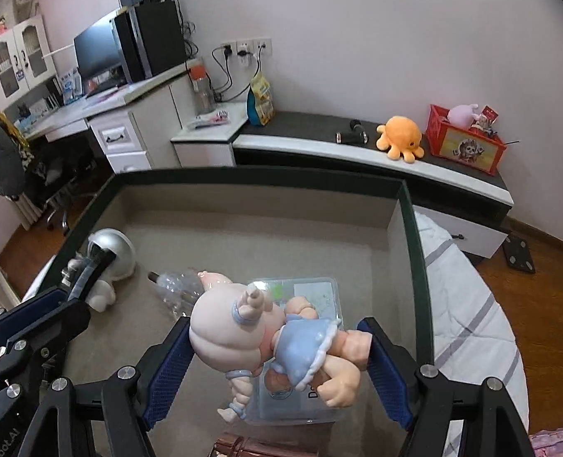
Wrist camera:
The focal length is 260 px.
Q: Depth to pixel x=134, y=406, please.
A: about 5.4 centimeters
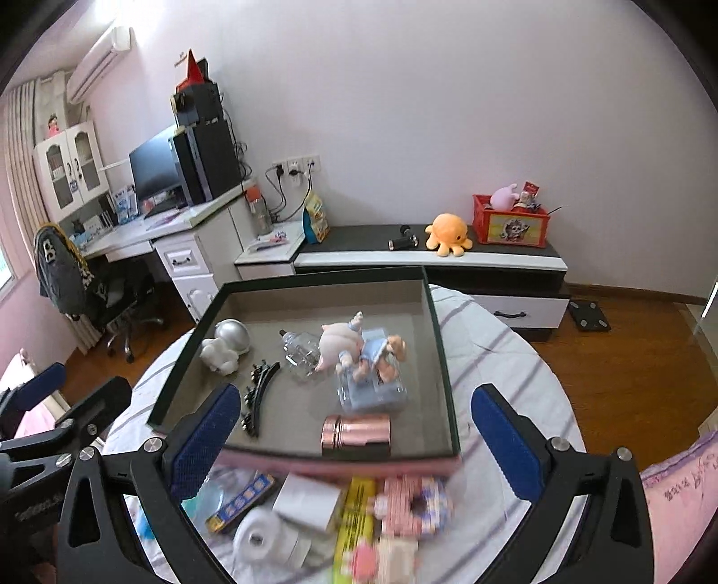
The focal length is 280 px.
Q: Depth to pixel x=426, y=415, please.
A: about 23.7 centimeters
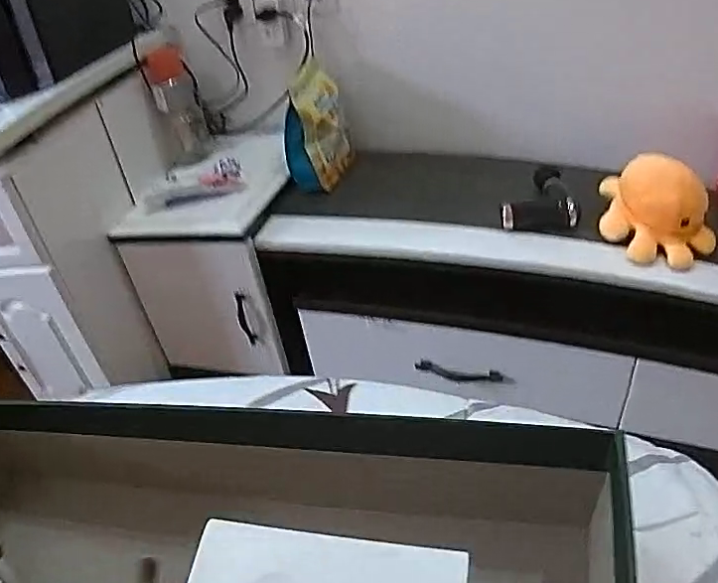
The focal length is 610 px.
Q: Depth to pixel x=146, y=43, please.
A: about 114.8 centimeters
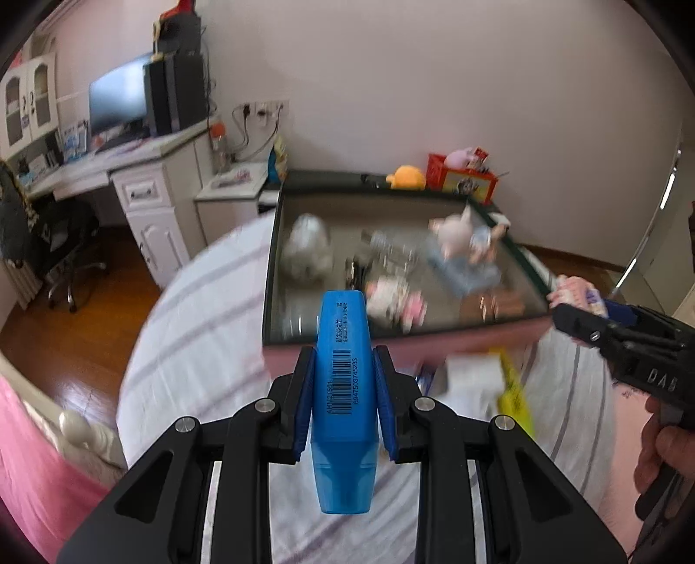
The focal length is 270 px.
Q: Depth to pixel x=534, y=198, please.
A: about 135.8 centimeters
